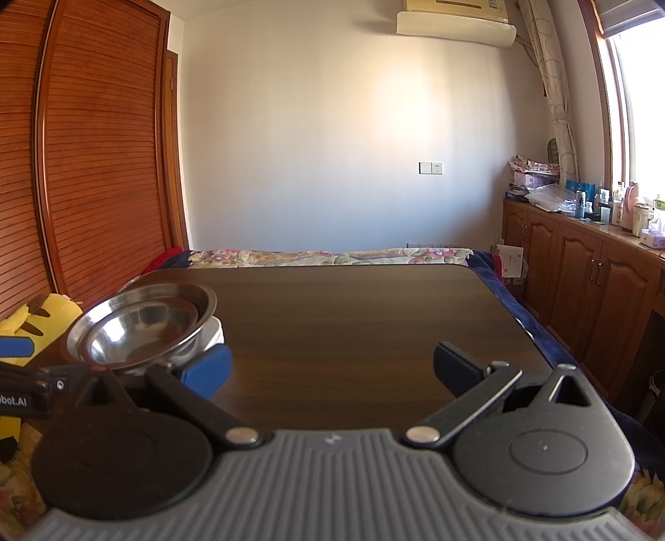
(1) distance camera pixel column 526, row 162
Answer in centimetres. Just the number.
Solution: 177
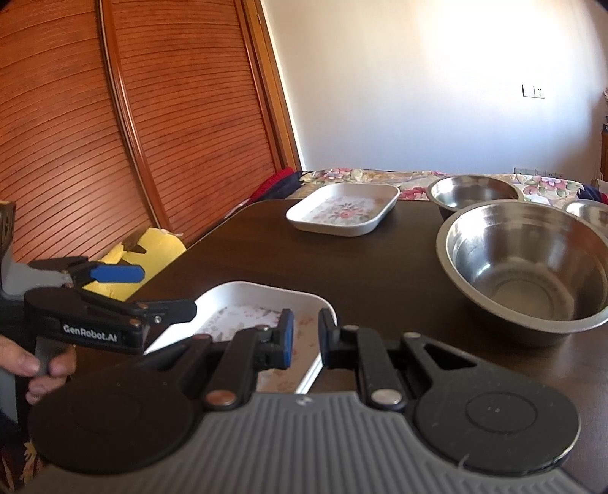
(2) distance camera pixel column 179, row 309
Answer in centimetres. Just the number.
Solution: 19
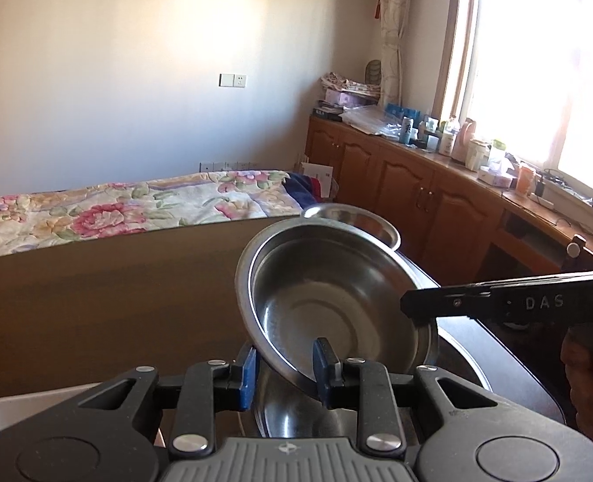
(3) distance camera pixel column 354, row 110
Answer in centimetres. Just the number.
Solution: 189
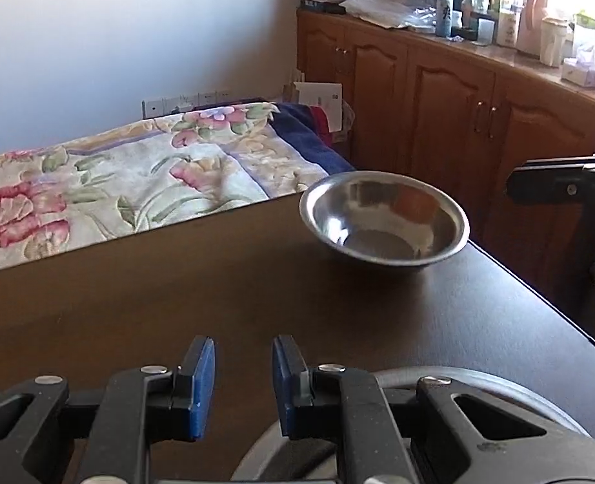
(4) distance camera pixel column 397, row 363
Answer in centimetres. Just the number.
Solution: 30
